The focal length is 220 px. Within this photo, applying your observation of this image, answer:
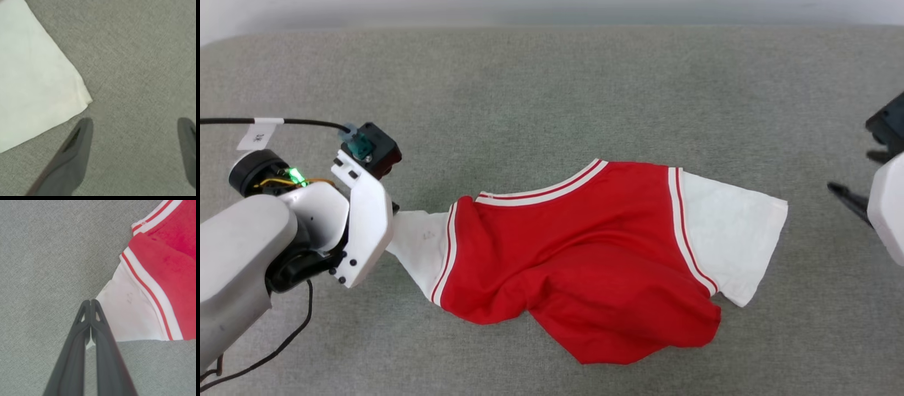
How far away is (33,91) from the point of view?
7.91 inches

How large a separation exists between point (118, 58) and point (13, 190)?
15.8 cm

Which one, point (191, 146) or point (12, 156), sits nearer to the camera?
point (191, 146)

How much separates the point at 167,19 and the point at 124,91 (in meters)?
0.10

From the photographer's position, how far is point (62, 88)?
0.20 metres

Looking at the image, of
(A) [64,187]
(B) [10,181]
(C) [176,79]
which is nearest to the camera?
(A) [64,187]

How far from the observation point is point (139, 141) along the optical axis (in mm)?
215

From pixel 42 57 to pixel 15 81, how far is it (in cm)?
3.1

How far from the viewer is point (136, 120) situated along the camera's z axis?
0.707ft

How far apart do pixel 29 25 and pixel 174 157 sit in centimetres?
19.4

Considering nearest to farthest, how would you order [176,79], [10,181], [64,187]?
[64,187] < [10,181] < [176,79]

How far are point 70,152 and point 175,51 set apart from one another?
0.18 metres

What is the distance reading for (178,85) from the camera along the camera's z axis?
0.23 m

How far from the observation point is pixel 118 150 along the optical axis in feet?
0.69

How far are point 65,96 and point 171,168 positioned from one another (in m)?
0.14

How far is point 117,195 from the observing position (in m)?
0.21

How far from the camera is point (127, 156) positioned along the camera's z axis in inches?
8.35

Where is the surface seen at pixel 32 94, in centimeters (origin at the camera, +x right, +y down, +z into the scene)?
(-5.7, -0.3, 20.1)

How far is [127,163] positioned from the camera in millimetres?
212

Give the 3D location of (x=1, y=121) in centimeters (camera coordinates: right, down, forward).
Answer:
(-8.3, 2.1, 19.8)

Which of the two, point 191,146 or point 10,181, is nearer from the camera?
point 191,146

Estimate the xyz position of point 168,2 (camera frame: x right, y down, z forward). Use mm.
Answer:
(79, -107, 232)

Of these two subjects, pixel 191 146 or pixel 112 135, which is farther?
pixel 112 135
